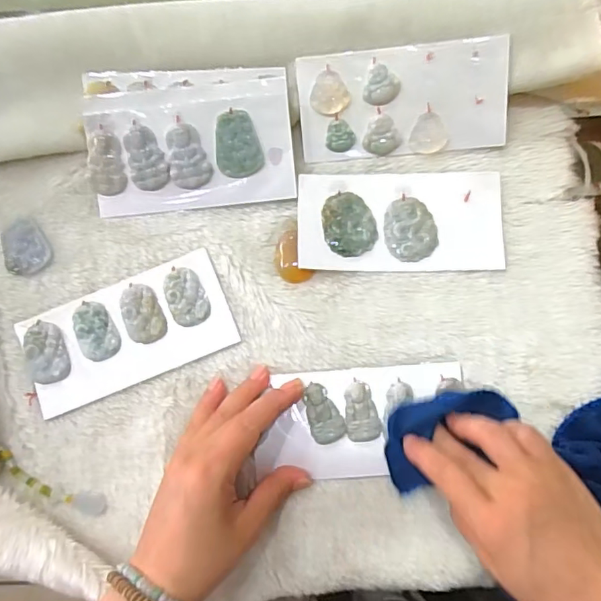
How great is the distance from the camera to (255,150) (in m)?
0.394

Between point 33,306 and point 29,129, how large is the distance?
138mm

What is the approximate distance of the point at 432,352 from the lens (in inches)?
15.13

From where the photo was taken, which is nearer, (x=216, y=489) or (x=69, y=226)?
(x=216, y=489)

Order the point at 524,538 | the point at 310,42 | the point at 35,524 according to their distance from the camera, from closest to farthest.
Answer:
the point at 524,538 < the point at 35,524 < the point at 310,42

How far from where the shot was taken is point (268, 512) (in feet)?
1.148

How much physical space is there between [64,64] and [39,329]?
0.664 ft

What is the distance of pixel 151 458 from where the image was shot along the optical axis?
377 millimetres

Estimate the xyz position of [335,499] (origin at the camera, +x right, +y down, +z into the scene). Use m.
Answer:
(0.025, 0.144, 0.372)

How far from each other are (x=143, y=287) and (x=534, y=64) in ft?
1.087

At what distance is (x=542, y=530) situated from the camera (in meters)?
0.289

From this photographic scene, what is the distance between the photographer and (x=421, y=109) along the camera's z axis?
0.397 metres

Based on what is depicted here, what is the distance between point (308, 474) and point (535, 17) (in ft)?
1.195

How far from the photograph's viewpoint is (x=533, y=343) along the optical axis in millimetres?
378

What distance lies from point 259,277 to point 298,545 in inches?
7.70

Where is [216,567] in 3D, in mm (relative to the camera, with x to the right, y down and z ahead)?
(-52, 166, 319)

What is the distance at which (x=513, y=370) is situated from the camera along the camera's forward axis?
37.8 centimetres

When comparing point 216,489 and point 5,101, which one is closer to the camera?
point 216,489

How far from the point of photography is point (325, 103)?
398mm

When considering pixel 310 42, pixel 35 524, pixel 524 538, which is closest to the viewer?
pixel 524 538

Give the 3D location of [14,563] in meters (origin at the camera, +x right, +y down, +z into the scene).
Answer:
(-0.194, 0.178, 0.350)

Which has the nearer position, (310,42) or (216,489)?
(216,489)

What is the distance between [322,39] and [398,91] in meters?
0.069
